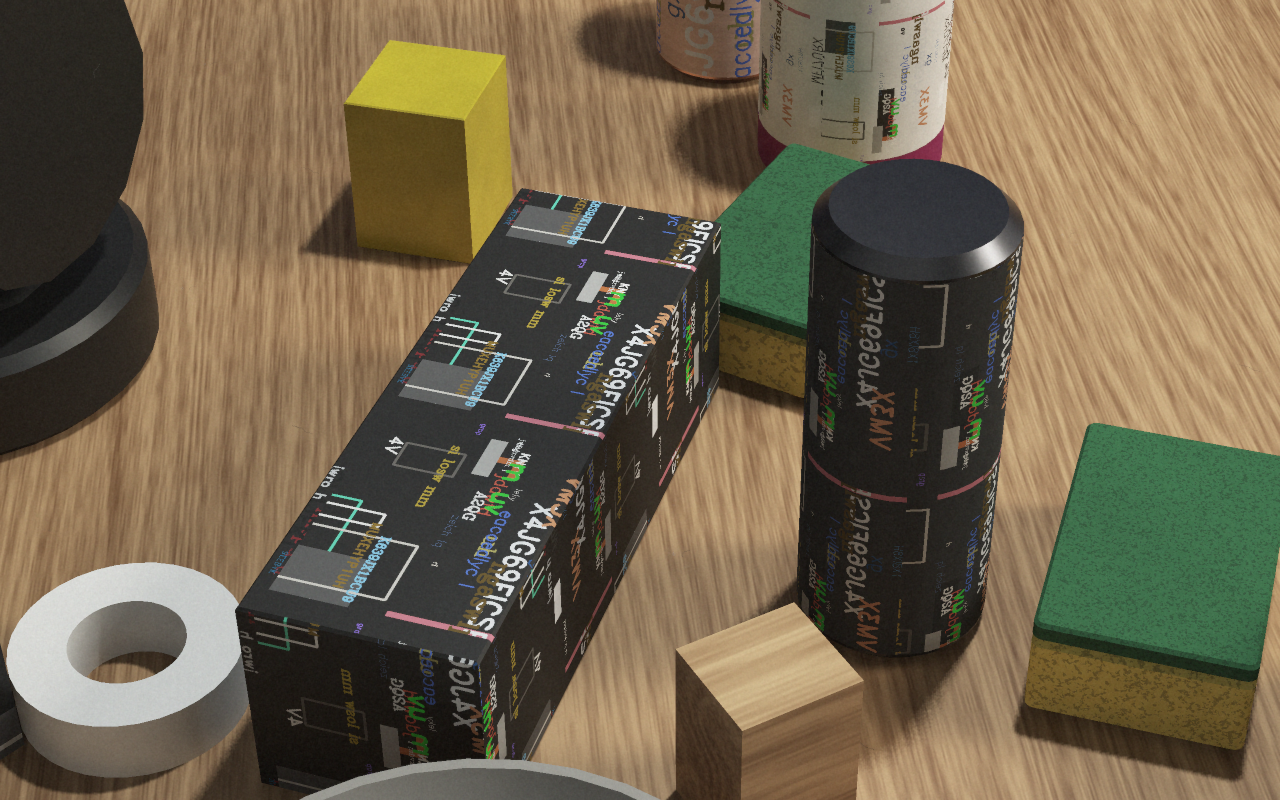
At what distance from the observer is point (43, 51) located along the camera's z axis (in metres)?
0.693

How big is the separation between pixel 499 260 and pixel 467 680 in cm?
16.9

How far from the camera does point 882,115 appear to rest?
82.8cm

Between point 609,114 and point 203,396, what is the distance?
0.694ft

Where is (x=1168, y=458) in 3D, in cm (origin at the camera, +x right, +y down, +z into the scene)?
(15.0, 1.7, 68.1)

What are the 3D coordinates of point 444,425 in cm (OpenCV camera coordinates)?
(-5.3, 0.7, 64.7)

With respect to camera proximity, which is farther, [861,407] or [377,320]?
[377,320]

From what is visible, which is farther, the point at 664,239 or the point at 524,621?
the point at 664,239

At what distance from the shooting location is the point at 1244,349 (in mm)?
775

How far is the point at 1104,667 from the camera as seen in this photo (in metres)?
0.630

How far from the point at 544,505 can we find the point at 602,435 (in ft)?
0.107

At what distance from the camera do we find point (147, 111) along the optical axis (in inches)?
35.37

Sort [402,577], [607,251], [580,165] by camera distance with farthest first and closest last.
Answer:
[580,165]
[607,251]
[402,577]

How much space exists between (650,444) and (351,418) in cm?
11.0

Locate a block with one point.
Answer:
(429,150)

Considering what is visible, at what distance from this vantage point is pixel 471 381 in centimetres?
66.2

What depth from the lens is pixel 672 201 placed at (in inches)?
33.33

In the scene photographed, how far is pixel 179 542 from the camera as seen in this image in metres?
0.706
